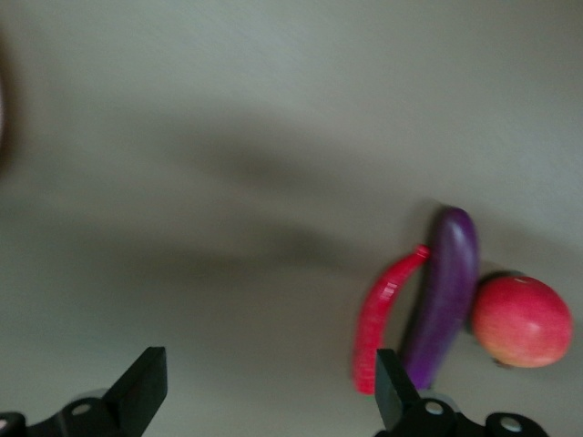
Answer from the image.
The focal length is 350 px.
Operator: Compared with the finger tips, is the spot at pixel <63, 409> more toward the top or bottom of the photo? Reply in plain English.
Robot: The spot at pixel <63, 409> is nearer the bottom of the photo than the finger tips.
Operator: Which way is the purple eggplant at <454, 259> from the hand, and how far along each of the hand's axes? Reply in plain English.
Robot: To touch the purple eggplant, the robot must shift its gripper 14.2 cm right, 2.0 cm up and 13.0 cm forward.
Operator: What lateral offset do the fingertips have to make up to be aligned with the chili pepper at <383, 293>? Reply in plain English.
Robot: Seen from the wrist camera, the chili pepper at <383, 293> is offset from the fingertips by 9.2 cm right.
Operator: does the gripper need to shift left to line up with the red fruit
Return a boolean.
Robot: False
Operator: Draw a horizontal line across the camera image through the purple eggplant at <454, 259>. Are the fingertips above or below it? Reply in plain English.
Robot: The fingertips appear below the purple eggplant at <454, 259> in the camera image.
